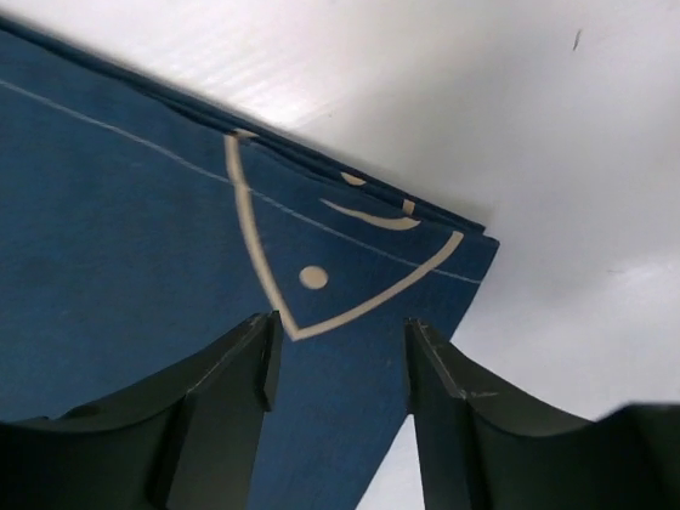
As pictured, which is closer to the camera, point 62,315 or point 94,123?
point 94,123

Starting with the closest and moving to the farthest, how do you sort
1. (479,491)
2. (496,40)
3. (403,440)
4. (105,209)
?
(479,491), (496,40), (105,209), (403,440)

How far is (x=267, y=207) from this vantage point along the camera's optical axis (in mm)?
201

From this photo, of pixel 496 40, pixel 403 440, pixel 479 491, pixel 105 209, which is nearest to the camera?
pixel 479 491

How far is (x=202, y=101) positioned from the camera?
19.2 cm

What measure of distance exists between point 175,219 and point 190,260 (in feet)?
0.062

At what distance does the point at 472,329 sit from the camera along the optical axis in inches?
8.50

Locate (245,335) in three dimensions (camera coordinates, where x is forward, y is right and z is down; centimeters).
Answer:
(12.4, -2.4, 2.1)

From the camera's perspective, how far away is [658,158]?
190 mm

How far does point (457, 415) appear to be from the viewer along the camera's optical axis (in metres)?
0.077

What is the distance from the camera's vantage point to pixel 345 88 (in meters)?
0.188

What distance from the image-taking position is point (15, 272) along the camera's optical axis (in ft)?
0.712

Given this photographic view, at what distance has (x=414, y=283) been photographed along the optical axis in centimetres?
20.8

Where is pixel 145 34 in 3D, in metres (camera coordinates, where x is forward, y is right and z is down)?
(0.186, -0.074, -0.084)

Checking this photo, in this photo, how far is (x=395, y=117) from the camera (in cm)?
19.1

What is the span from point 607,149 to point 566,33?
0.048 meters

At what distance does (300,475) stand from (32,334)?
0.481ft

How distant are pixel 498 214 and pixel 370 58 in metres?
0.081

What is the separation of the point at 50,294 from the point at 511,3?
9.01 inches

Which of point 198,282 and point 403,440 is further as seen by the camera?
point 403,440

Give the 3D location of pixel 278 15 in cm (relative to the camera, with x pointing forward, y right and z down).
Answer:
(18.2, -2.3, -9.0)

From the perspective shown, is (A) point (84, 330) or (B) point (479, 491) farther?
(A) point (84, 330)

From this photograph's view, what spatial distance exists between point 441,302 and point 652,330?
10.0cm
